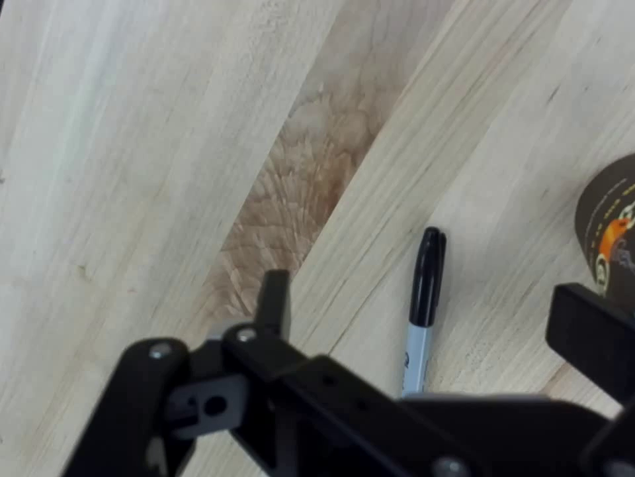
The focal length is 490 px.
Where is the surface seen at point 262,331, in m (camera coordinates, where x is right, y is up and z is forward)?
(-0.013, -0.022, 0.117)

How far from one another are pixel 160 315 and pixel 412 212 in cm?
15.6

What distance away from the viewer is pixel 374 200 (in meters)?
0.24

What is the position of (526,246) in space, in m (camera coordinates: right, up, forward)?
(0.102, -0.004, 0.234)

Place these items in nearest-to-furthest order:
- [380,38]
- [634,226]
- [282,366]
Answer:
[282,366] → [634,226] → [380,38]

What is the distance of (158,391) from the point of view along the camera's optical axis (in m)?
0.10

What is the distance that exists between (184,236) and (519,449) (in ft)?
0.71

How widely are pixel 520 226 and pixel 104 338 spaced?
244mm

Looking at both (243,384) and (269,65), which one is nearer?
(243,384)

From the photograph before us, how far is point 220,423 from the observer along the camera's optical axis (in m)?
0.12

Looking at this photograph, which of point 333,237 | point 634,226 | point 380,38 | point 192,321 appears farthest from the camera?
point 192,321

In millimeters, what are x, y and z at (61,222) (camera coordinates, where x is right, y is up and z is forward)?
(-144, 9, 279)

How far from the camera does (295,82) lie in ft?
0.76

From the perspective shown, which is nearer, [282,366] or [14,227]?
[282,366]

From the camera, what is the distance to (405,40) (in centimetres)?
21.8

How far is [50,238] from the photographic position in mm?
283

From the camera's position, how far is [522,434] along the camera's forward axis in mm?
85

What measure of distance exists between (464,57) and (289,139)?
89mm

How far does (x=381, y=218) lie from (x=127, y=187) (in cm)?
13.7

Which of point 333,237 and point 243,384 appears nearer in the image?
point 243,384

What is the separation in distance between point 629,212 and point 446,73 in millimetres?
100

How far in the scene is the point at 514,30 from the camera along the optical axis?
0.21 m

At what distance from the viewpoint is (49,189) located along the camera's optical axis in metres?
0.27
